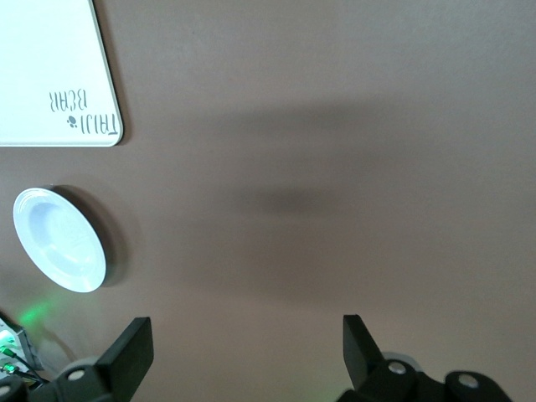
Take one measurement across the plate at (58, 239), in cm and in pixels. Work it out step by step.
Actual size ≈ 22.0 cm
Edges: (17, 198), (102, 282)
Apparent size = √((102 − 17)² + (282 − 198)²) = 120 px
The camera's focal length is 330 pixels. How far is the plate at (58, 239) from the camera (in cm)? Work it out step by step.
Distance from the camera = focal length × actual size / apparent size = 330 × 22.0 / 120 = 60.5 cm
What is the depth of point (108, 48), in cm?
44.1
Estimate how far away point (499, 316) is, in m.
0.390
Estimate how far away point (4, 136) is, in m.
0.579
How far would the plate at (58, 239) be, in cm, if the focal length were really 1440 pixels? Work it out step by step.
Distance from the camera = focal length × actual size / apparent size = 1440 × 22.0 / 120 = 264.0 cm
